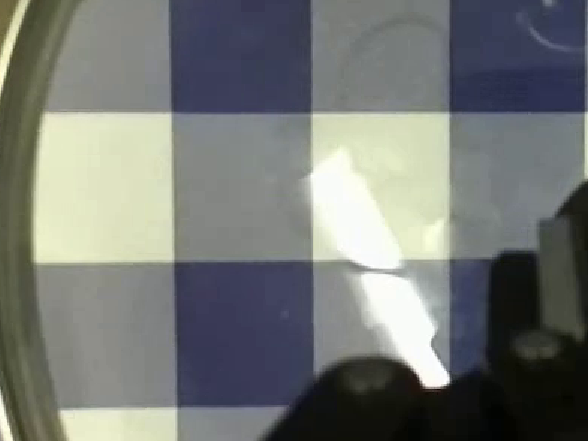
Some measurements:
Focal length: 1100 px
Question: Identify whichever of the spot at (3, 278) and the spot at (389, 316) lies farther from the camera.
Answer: Farther: the spot at (389, 316)

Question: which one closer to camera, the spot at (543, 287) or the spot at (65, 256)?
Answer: The spot at (543, 287) is in front.

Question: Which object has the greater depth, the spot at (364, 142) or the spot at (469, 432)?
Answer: The spot at (364, 142) is the farther one.

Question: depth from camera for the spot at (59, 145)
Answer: Approximately 338 mm.

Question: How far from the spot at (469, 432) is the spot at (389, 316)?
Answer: Straight line: 213 mm.

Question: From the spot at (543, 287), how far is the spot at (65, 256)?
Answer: That's roughly 224 mm.

